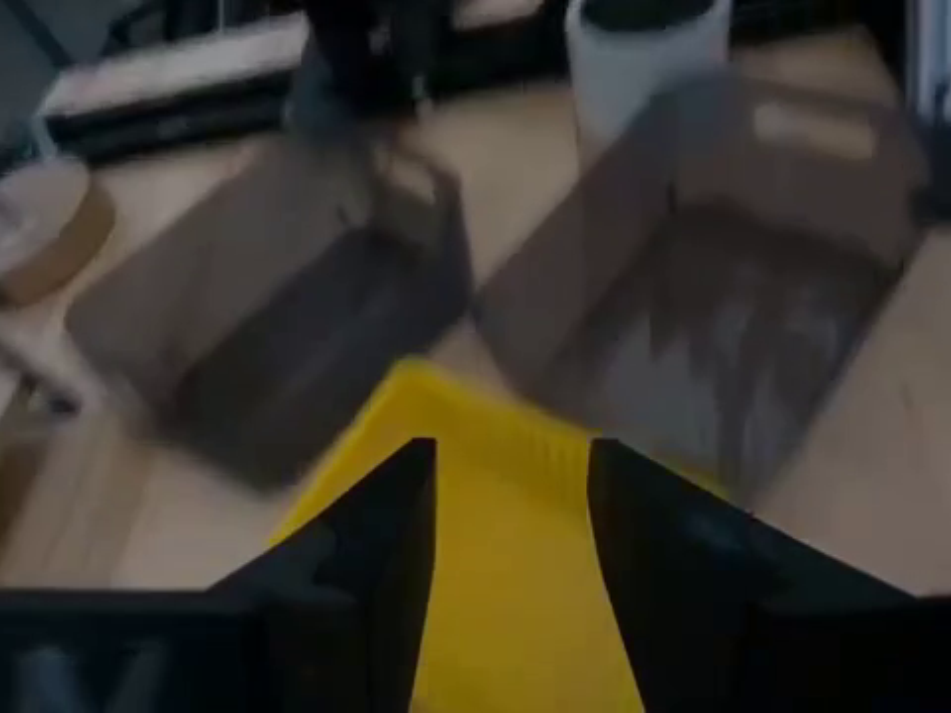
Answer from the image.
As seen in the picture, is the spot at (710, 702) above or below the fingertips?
The spot at (710, 702) appears below the fingertips in the picture.
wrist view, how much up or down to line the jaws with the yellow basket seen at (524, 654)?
Aligning the fingers with the yellow basket, as seen in the wrist camera, takes a vertical move of 0.152 m down.
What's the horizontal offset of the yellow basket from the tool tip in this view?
The off-center distance of the yellow basket from the gripper centerline is 0.014 m right.
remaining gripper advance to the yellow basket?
The forward distance from the fingertips along the approach axis to the yellow basket is 0.114 m.
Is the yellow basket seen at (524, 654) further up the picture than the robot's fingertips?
No.
